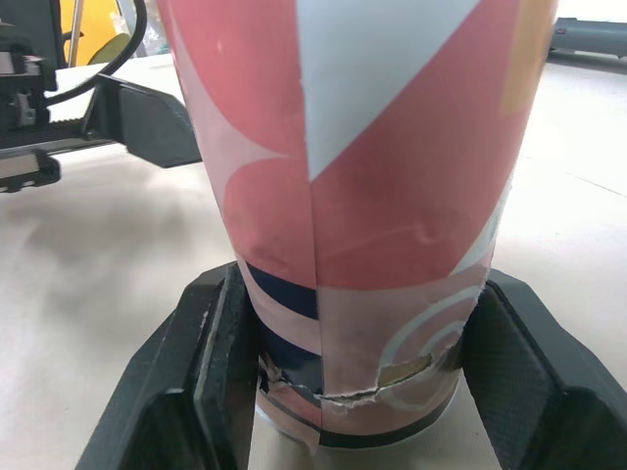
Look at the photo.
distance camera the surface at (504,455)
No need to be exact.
7 centimeters
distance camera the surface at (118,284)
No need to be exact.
15 centimeters
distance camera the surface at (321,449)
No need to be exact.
8 centimeters
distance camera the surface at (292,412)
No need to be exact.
8 centimeters
